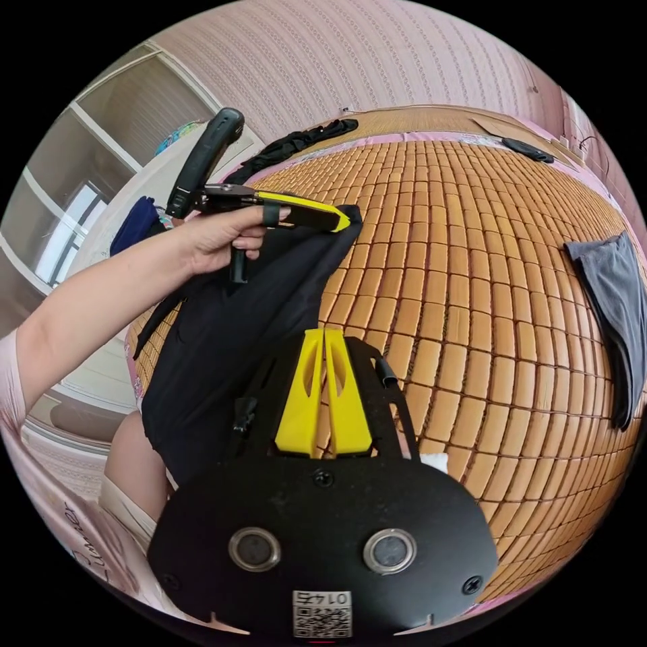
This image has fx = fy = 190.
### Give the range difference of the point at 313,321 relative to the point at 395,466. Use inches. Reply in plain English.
The point at 313,321 is farther by 7.7in.

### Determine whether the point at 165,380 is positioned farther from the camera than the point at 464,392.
yes

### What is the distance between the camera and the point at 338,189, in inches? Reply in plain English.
Its depth is about 14.5in.

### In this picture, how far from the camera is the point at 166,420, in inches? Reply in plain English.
Looks like 12.0in.

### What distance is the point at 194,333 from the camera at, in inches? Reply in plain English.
The point at 194,333 sits about 14.0in away.

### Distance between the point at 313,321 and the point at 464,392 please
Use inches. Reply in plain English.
That's roughly 7.5in.

